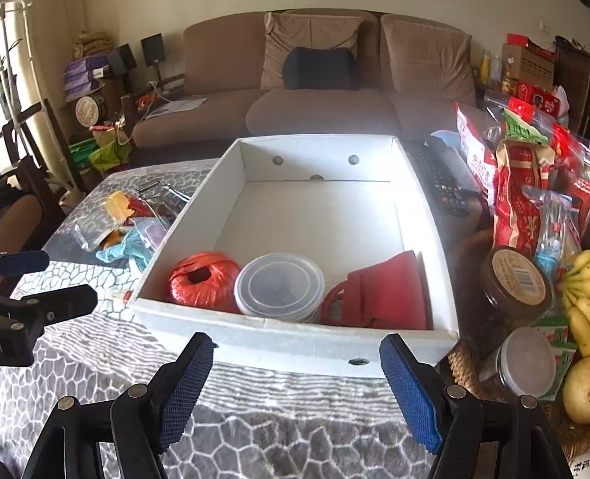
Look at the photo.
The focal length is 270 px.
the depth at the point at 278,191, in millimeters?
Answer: 520 mm.
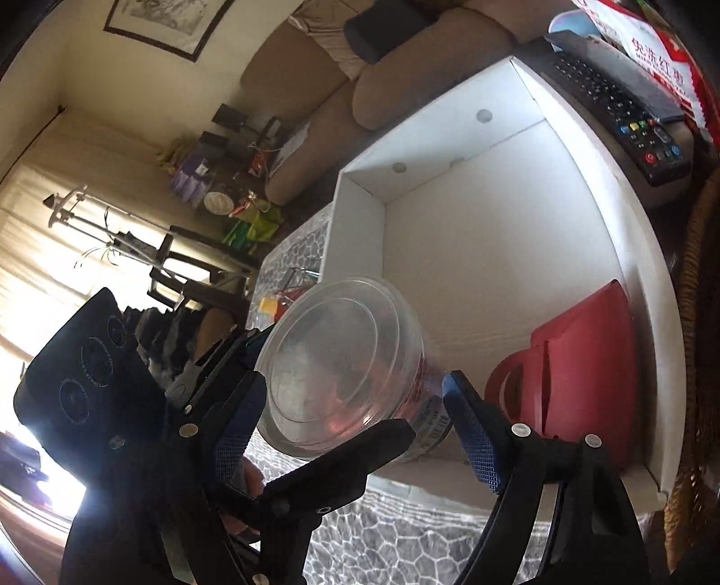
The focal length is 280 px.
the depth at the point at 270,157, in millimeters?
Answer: 1260 mm.
